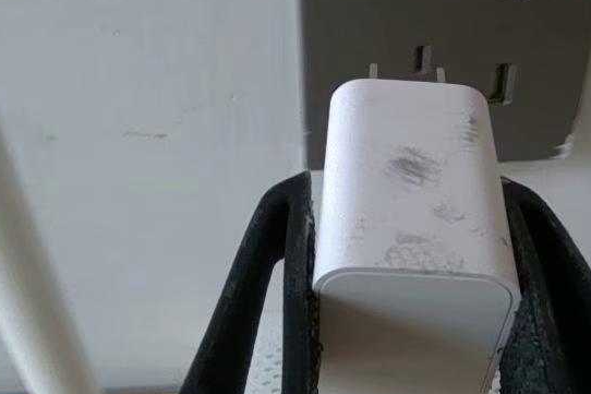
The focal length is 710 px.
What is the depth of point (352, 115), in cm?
11.2
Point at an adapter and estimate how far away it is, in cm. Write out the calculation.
Location: (413, 264)
Edge pixels: (313, 275), (514, 268)
Span in pixels = √((514 - 313)² + (275 - 268)²) = 201 px
True span ≈ 2.7 cm
Distance = focal length · true span / span in pixels = 710 · 2.7 / 201 = 9.5 cm
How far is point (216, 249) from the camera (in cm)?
24.7
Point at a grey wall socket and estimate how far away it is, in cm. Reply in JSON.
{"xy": [459, 2], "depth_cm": 19.4}
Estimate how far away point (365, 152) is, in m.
0.106
